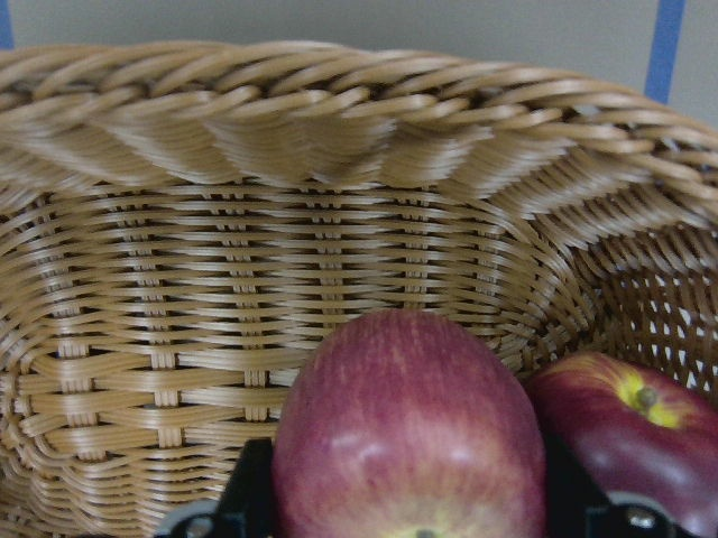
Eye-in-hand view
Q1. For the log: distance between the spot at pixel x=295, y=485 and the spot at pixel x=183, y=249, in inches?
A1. 4.0 inches

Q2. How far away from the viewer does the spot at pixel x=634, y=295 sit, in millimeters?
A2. 197 millimeters

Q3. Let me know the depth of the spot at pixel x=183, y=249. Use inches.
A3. 7.3 inches

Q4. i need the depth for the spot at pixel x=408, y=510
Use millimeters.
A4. 112 millimeters

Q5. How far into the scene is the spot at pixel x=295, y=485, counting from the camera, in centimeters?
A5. 12.0 centimeters

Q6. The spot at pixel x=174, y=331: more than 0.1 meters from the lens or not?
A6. yes

